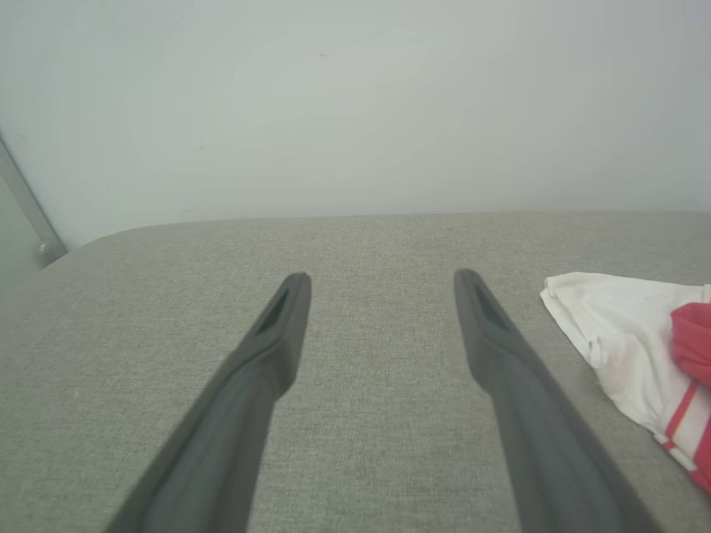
lens-to-pixel x=619, y=430 distance - 17 cm
farthest of the pale wall at x=401, y=104 and pixel x=252, y=189 - Pixel x=252, y=189
distance camera to pixel x=327, y=400 - 21 cm
pixel x=346, y=371 depth estimate - 22 cm
